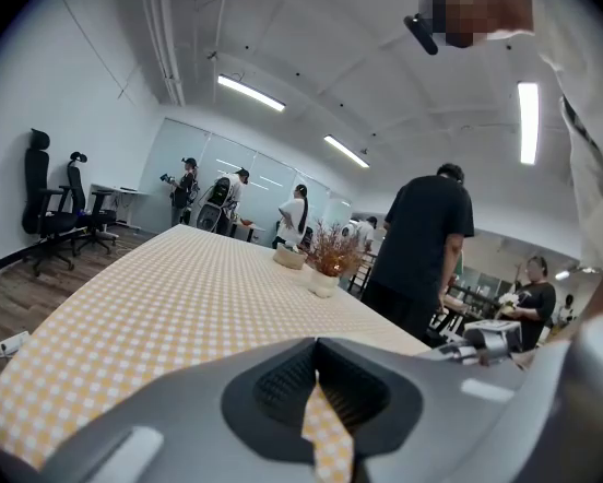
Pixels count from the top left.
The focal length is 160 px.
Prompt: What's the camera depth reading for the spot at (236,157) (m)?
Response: 3.30 meters

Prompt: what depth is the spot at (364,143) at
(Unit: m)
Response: 3.62 meters

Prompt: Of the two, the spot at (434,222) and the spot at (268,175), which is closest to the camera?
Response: the spot at (434,222)

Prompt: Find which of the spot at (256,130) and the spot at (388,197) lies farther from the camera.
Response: the spot at (388,197)

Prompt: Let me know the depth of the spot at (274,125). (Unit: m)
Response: 3.46 meters

